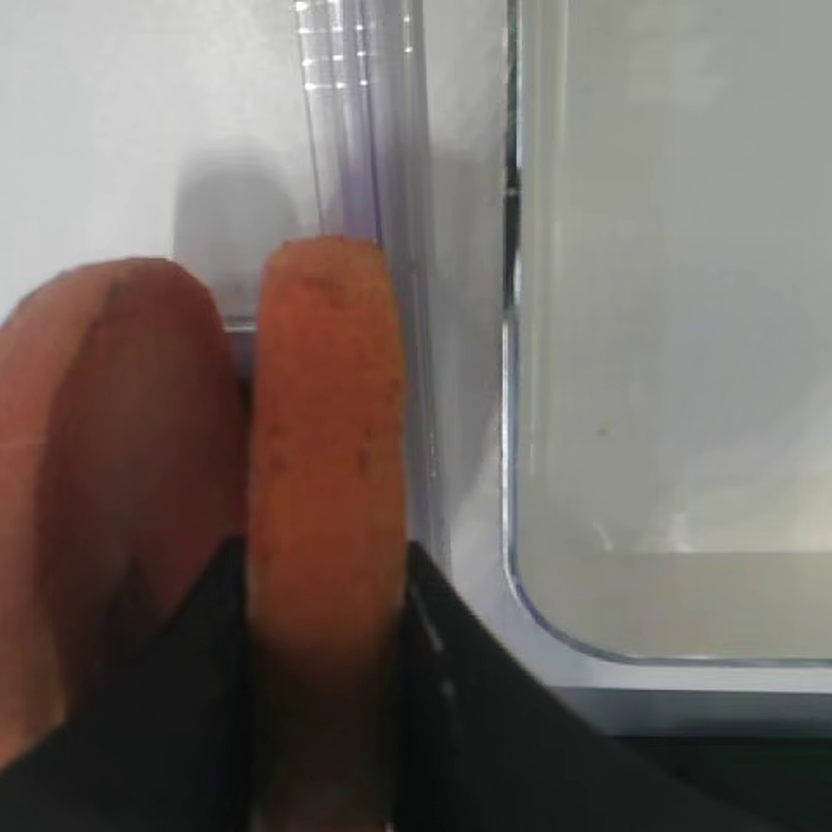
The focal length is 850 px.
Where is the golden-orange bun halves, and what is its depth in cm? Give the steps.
Pixel: (325, 522)
Edge pixels: (245, 533), (404, 533)
Apparent size = 404 − 245 = 159 px
True size ≈ 1.7 cm
Distance = focal length × true size ÷ apparent size = 850 × 1.7 ÷ 159 = 9.1 cm
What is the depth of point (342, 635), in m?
0.089
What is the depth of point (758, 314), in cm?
16.5
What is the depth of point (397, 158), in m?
0.159
